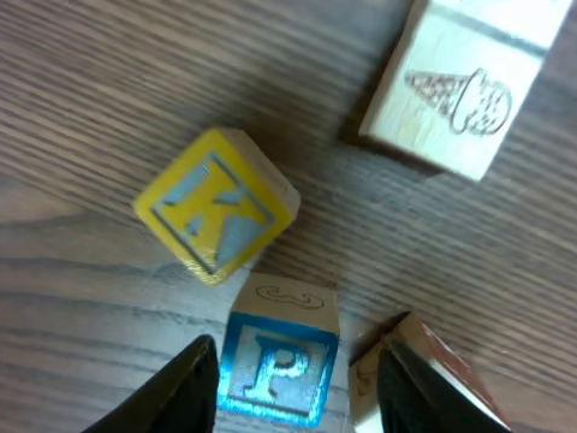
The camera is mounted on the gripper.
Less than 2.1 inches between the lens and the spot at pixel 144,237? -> nope
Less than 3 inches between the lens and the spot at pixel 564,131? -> nope
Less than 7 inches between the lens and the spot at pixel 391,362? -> yep
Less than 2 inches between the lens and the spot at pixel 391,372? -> nope
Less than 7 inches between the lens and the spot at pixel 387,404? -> yep
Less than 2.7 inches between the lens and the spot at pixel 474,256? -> nope
